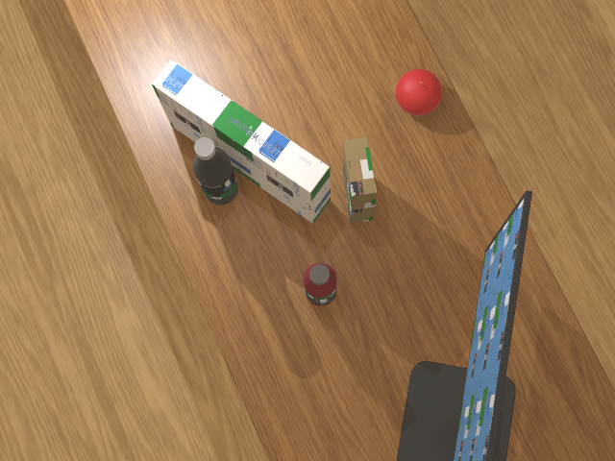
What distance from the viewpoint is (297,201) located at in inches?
65.46

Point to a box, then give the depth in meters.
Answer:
(245, 141), 1.569 meters

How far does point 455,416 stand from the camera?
1.658 meters

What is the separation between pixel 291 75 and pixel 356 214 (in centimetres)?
29.1

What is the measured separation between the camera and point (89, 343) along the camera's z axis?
95.09 inches

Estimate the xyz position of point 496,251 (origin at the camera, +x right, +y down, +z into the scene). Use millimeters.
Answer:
(272, 30, 1497)

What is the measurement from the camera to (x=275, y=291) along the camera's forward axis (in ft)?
5.645

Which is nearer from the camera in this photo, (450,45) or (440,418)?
(440,418)

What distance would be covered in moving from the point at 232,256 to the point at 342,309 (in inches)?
8.05

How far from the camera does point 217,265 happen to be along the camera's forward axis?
5.685 ft

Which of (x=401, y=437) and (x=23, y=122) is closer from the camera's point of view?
(x=401, y=437)

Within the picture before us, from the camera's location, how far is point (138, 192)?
2.493 meters

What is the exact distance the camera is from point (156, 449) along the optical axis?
2.357m

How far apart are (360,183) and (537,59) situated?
113.9 centimetres

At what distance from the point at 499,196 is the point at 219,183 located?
18.68 inches

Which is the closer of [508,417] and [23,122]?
[508,417]

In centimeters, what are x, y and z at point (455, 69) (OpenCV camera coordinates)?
(36.1, -39.4, 254.2)

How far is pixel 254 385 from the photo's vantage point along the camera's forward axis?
5.534 feet
